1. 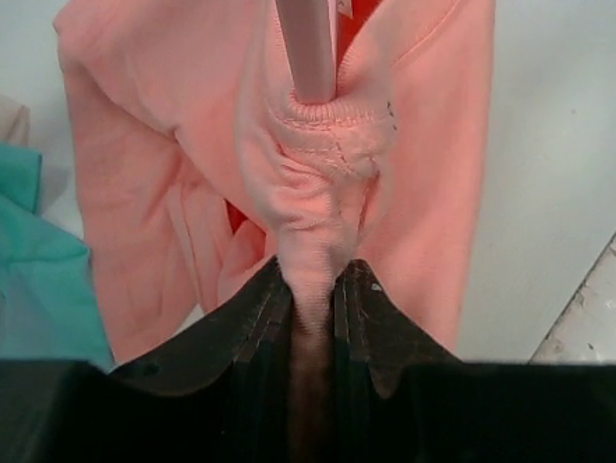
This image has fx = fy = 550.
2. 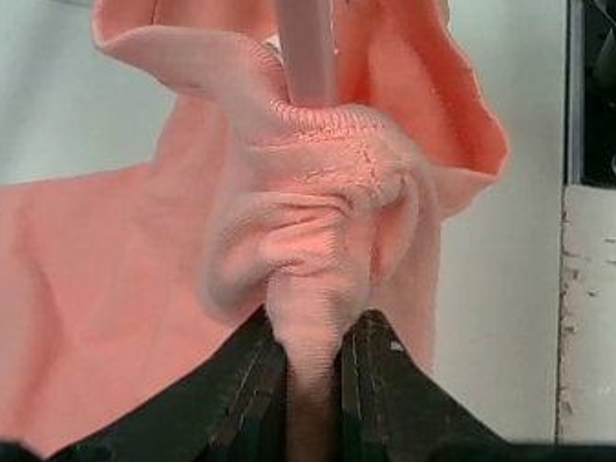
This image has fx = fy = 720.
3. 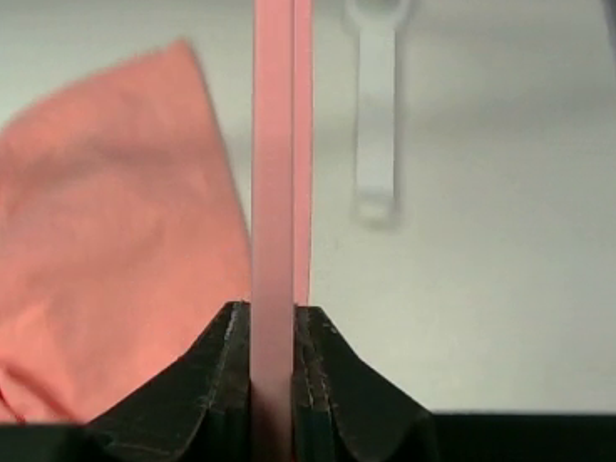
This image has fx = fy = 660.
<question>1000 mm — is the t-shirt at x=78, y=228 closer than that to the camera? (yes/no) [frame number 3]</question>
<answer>Yes</answer>
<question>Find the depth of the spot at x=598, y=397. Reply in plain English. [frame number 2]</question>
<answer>The camera is separated from the spot at x=598, y=397 by 444 mm.</answer>
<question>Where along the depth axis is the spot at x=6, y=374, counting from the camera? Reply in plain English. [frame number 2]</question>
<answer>The distance from the camera to the spot at x=6, y=374 comes out to 470 mm.</answer>
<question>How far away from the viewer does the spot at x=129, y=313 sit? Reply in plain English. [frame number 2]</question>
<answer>The camera sees the spot at x=129, y=313 at a depth of 488 mm.</answer>
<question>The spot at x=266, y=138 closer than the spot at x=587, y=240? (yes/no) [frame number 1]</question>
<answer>Yes</answer>
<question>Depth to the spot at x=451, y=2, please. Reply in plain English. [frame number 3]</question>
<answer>Seen from the camera, the spot at x=451, y=2 lies at a depth of 571 mm.</answer>
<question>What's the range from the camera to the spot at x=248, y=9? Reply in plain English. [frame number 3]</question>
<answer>Seen from the camera, the spot at x=248, y=9 lies at a depth of 572 mm.</answer>
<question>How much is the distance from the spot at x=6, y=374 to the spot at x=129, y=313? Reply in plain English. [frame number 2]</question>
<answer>The segment joining the spot at x=6, y=374 and the spot at x=129, y=313 has a length of 86 mm.</answer>
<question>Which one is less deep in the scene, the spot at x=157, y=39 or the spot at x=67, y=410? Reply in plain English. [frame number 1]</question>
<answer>Checking the spot at x=157, y=39 against the spot at x=67, y=410, the one with less depth is the spot at x=67, y=410.</answer>
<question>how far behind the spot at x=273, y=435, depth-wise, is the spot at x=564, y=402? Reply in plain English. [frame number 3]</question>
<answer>The extra depth of the spot at x=564, y=402 over the spot at x=273, y=435 is 400 mm.</answer>
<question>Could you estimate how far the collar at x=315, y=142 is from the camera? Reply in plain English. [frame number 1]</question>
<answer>The estimated depth of the collar at x=315, y=142 from the camera is 116 mm.</answer>
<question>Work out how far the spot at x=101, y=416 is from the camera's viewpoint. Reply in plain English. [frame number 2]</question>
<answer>The spot at x=101, y=416 sits 454 mm from the camera.</answer>
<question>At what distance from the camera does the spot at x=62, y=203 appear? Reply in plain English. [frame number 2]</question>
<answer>Seen from the camera, the spot at x=62, y=203 lies at a depth of 531 mm.</answer>
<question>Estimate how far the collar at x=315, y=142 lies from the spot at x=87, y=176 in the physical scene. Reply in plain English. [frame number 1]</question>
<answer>The distance separating the spot at x=87, y=176 and the collar at x=315, y=142 is roughly 379 mm.</answer>
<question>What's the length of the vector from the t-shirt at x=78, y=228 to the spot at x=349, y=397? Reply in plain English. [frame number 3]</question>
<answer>The actual distance between the t-shirt at x=78, y=228 and the spot at x=349, y=397 is close to 472 mm.</answer>
